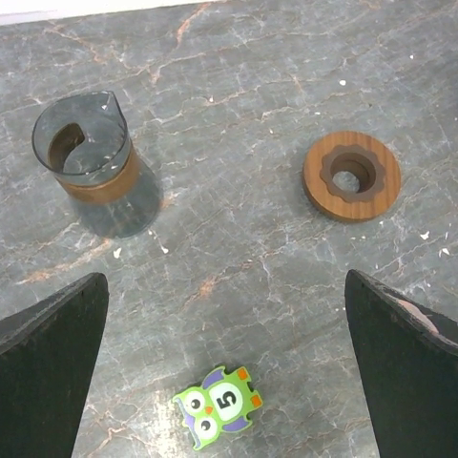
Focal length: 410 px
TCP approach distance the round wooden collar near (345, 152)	0.25 m
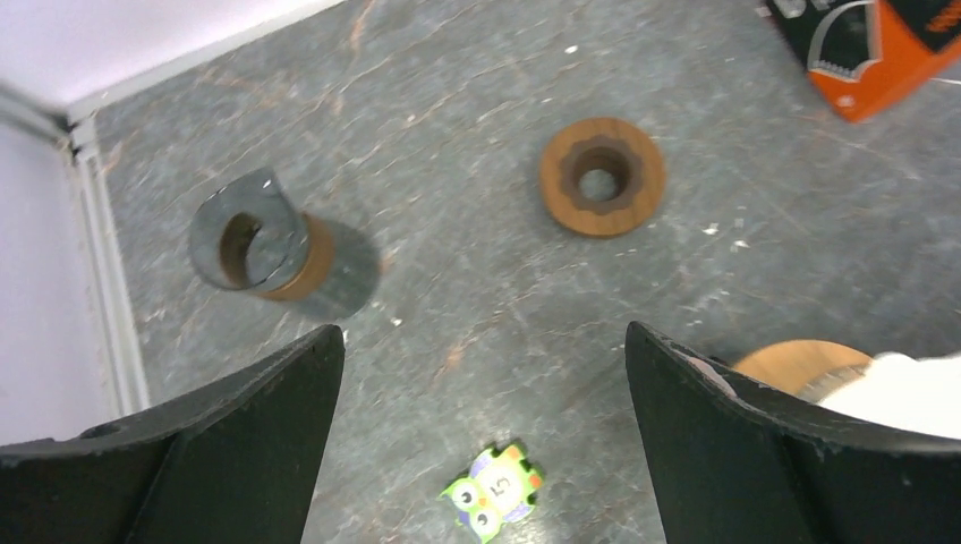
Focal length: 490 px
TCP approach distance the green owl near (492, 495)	0.02 m
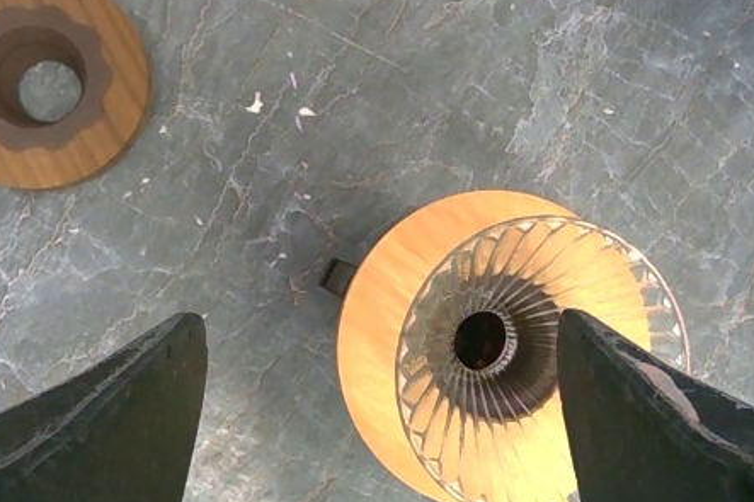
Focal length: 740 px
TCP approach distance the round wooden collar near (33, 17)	0.20 m
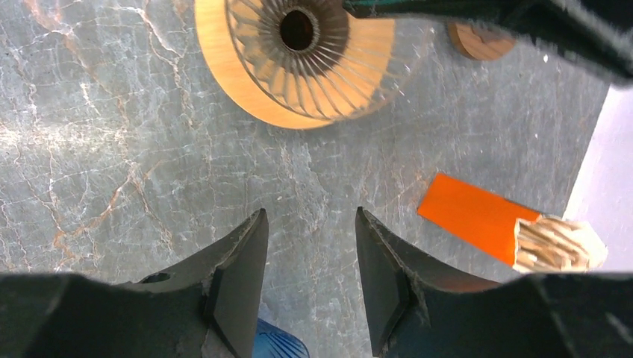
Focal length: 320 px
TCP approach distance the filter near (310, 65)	0.10 m
